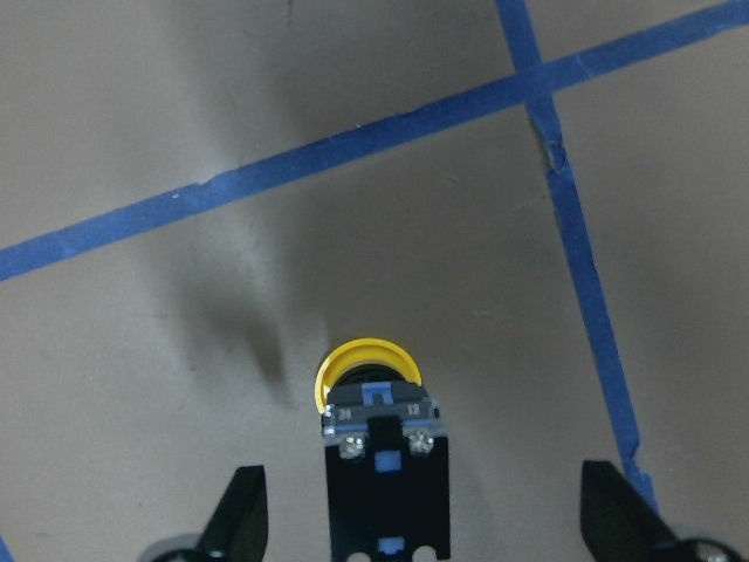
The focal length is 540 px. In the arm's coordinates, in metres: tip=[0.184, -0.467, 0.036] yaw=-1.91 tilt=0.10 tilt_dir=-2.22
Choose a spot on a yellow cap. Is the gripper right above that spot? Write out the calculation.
Yellow cap: pixel (355, 354)
Spot straight below the gripper: (419, 477)
Gap right in the image ≈ -0.017 m
Gap up in the image ≈ 0.027 m
Image right, in the arm's axes = (cos(yaw), sin(yaw)) = (cos(-1.91), sin(-1.91)) = (-0.333, -0.943)
Image up, in the arm's axes = (-sin(yaw), cos(yaw)) = (0.943, -0.333)
Move = gap right · image right + gap up · image up = -0.017 · (-0.333, -0.943) + 0.027 · (0.943, -0.333) = (0.031, 0.007) m
Target = tip + move = (0.184, -0.467) + (0.031, 0.007) = (0.215, -0.460) m
Length of the move = √(0.031² + 0.007²) = 0.032 m
Lined up (within 0.02 m)? 0.032 ≥ 0.02, so no
